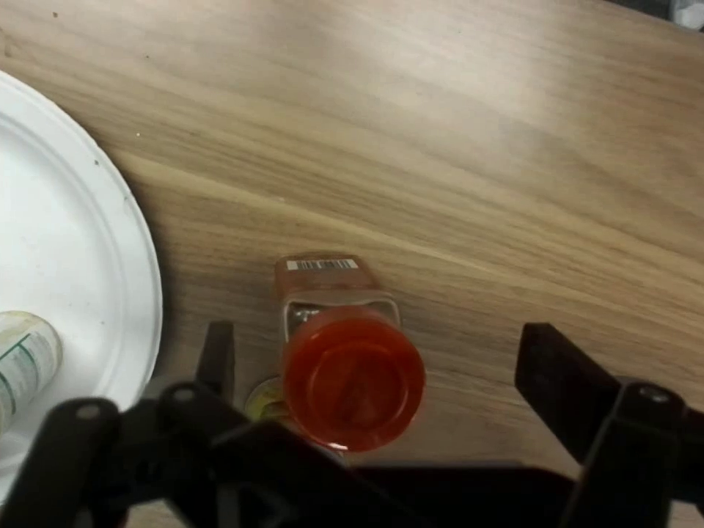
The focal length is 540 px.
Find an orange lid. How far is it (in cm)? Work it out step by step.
Position in the image: (353, 365)
Endpoints: (353, 306), (353, 450)
Size in the image = 450 - 306 = 144 px
True size: about 4.6 cm
Depth = focal length * true size / size in the image = 540 * 4.6 / 144 = 17.2 cm
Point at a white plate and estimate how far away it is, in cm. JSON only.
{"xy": [25, 239], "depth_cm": 25.5}
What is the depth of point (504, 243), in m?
0.263
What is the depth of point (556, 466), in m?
0.292
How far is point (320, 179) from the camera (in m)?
0.254
